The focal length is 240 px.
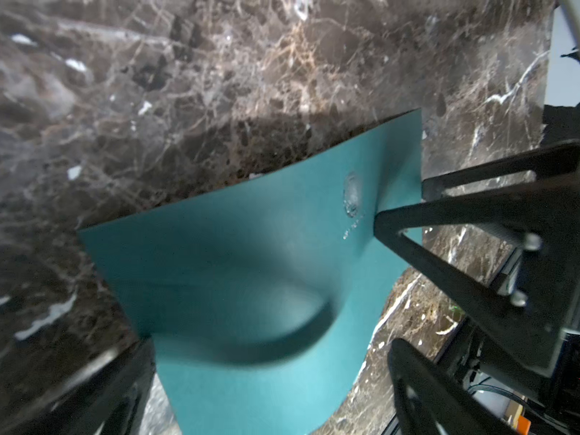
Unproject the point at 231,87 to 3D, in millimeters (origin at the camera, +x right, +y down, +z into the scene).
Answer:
(-24, -49, 95)

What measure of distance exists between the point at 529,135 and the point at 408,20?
0.322 m

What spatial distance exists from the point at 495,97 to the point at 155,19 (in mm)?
321

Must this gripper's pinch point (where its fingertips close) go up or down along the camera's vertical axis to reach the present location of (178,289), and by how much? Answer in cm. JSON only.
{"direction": "up", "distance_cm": 2.1}

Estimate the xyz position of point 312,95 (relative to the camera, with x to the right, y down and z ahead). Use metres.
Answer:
(0.011, -0.057, 0.122)

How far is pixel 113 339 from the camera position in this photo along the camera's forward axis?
0.084 metres

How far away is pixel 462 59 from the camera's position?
0.694 feet

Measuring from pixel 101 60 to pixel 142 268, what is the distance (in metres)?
0.065

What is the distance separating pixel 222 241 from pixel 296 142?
0.058 meters

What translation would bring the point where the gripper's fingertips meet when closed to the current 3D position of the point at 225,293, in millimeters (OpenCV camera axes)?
(-18, -17, 9)

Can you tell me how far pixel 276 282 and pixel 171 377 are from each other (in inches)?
2.29

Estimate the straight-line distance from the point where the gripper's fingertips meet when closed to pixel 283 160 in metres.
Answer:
0.078

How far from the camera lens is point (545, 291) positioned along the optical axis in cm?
9.5

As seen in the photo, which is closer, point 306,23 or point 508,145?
point 306,23

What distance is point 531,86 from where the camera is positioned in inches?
13.13

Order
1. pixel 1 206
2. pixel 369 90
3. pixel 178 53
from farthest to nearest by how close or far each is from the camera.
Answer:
pixel 369 90
pixel 178 53
pixel 1 206

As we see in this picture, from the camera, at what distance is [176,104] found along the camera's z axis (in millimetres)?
84

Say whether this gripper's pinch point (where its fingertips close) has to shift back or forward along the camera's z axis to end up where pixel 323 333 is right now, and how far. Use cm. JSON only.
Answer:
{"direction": "forward", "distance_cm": 5.7}

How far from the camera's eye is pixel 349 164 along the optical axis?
0.463ft

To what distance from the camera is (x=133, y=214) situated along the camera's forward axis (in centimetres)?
8.0

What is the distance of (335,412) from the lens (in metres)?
0.186

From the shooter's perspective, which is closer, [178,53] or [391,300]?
[178,53]

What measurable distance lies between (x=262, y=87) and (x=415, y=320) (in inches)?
9.34

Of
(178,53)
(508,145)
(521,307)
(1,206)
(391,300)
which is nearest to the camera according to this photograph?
(1,206)

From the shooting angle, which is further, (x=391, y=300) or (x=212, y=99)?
(x=391, y=300)

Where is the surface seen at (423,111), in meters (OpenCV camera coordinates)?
(0.096, -0.073, 0.189)

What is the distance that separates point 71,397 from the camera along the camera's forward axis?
0.062m
